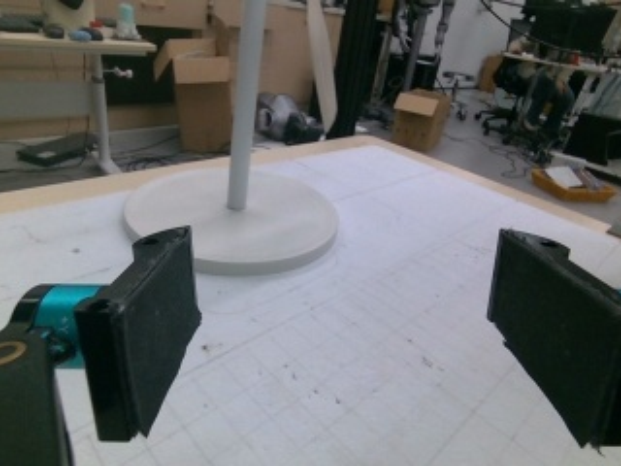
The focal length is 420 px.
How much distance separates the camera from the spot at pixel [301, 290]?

336 mm

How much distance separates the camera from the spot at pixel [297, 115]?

2624 mm

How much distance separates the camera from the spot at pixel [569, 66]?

3374 mm

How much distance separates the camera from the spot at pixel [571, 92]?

3621 mm

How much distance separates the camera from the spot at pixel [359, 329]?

305 mm

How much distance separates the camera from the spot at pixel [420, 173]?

630 mm

